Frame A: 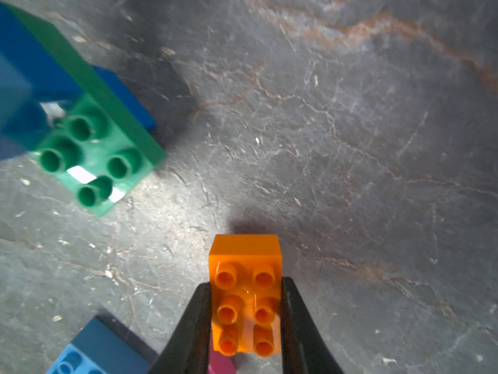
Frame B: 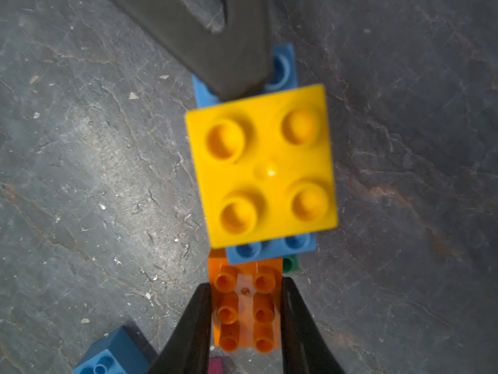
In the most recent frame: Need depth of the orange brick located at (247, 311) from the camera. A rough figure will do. It's about 0.09 metres away.
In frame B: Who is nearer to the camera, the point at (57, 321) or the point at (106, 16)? The point at (106, 16) is closest.
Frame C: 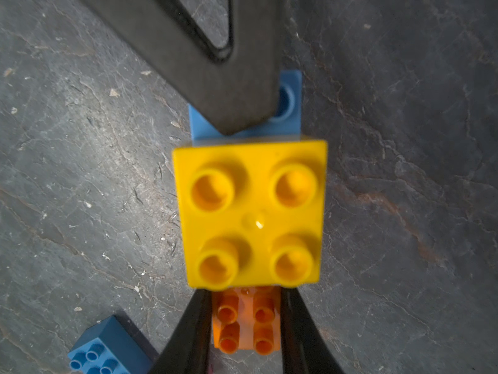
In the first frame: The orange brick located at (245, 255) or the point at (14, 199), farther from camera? Looks like the point at (14, 199).
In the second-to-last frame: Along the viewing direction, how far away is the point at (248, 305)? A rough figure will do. Somewhere near 0.09 metres.
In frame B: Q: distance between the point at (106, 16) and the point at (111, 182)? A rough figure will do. It's about 0.10 metres.
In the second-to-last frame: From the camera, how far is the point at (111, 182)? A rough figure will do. Around 0.14 metres.
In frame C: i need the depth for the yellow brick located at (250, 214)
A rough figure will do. The depth is 0.05 metres.
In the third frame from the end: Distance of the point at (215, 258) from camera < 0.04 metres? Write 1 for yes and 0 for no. 0
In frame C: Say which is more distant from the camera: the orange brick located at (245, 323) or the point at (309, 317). The orange brick located at (245, 323) is farther.
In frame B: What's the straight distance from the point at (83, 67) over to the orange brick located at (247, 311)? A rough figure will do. About 0.17 metres, straight-line.
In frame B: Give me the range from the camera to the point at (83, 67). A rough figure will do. Its depth is about 0.13 metres.
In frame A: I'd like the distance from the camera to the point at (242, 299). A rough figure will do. Depth: 0.09 metres.
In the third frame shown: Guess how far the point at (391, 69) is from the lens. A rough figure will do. The camera is 0.13 metres from the point at (391, 69).
